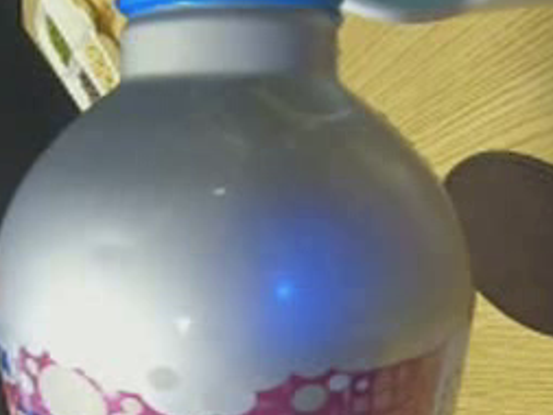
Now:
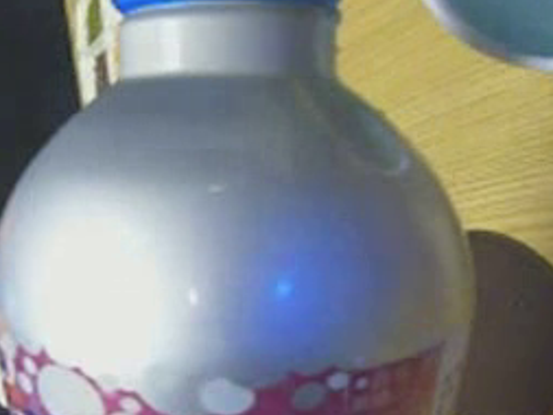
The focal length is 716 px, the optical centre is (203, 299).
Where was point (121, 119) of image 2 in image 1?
moved
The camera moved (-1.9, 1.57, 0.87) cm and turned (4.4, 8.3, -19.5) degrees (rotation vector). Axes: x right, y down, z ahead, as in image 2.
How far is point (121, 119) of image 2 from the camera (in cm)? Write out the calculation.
Same point in image 1: it moved, so can't triangulate
Estimated depth: about 8.4 cm
